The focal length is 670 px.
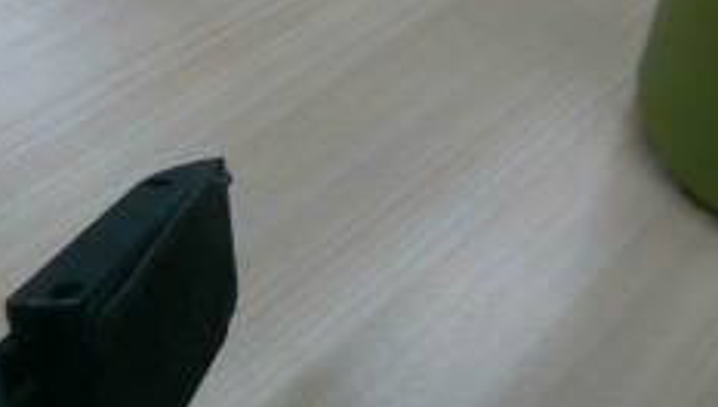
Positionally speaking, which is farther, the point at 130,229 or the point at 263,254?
the point at 263,254

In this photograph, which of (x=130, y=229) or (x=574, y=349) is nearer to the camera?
(x=130, y=229)

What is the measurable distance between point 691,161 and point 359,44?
0.295ft

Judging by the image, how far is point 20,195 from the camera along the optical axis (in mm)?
160

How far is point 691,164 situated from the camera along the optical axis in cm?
13.6

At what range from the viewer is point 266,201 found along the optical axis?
0.505 ft

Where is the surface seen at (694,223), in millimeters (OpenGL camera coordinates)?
(74, -5, -141)

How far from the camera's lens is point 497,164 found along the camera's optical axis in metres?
0.154

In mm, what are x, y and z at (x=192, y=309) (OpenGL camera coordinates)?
(-19, -12, -84)

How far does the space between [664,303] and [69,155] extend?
5.42 inches

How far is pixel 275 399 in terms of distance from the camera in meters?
0.130

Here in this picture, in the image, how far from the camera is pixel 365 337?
5.31 inches

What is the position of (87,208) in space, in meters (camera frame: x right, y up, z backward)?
(-0.060, -0.001, -0.157)

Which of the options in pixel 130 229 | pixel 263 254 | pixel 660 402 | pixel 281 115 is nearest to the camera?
pixel 130 229

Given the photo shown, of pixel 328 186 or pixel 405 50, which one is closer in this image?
pixel 328 186

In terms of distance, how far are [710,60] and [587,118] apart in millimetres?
43

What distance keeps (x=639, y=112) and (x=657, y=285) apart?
47 millimetres

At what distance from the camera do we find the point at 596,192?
0.148 meters

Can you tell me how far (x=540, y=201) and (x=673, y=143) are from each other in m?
0.032

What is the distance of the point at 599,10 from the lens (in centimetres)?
18.1

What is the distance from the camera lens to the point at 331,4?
0.189 metres

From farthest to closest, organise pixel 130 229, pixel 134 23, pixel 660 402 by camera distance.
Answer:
pixel 134 23
pixel 660 402
pixel 130 229
